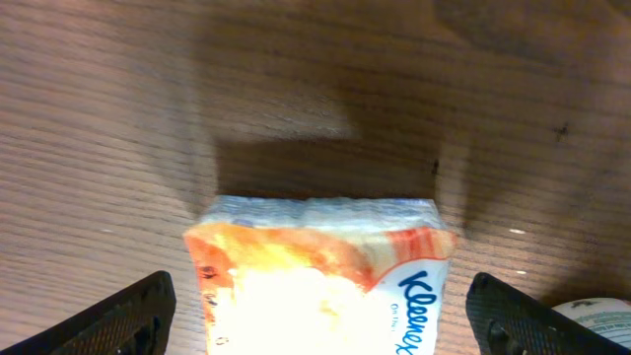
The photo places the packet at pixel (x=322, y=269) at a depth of 3 inches.
